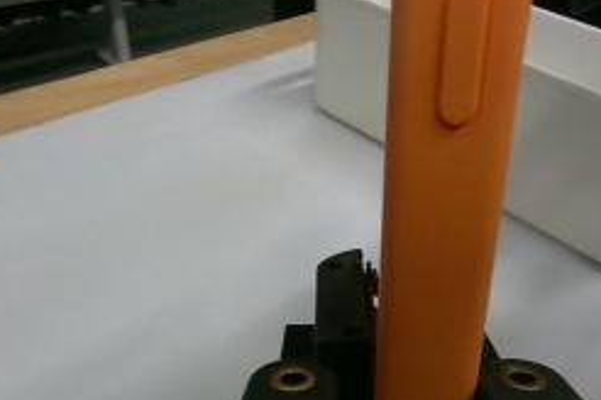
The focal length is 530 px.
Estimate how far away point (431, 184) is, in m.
0.061
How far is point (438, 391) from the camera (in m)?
0.072
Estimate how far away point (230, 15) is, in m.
2.224
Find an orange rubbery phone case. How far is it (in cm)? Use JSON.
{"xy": [458, 23], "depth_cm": 5.4}
